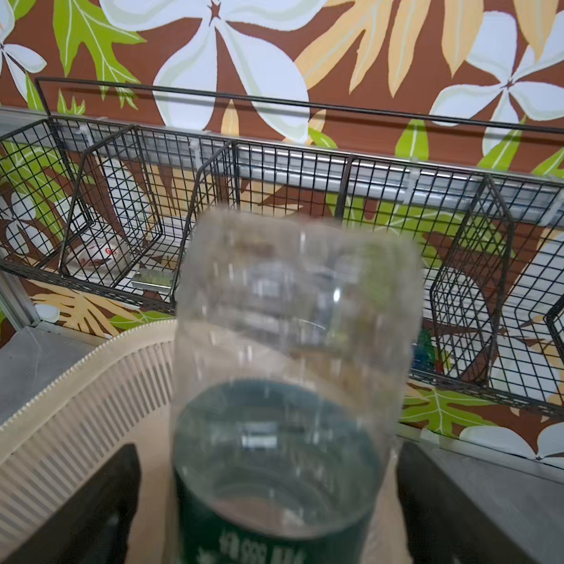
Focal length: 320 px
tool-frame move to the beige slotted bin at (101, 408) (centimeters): left by 13.4, down by 12.1 and forward by 13.2
